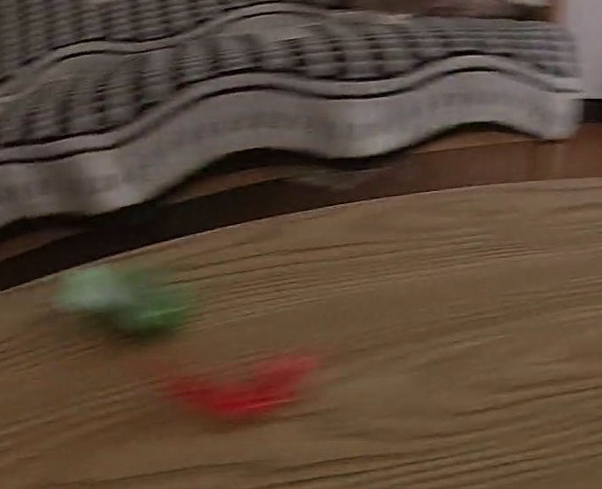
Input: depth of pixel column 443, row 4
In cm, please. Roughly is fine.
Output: The camera is 103 cm from pixel column 443, row 4.
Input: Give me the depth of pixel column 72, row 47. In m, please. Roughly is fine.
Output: 1.15 m.
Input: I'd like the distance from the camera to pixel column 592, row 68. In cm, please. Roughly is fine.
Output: About 180 cm.
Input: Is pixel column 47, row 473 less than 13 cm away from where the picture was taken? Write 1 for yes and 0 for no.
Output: 0
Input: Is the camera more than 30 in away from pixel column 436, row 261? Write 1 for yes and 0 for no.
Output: 0
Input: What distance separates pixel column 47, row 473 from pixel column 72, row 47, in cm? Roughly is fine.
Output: They're about 116 cm apart.
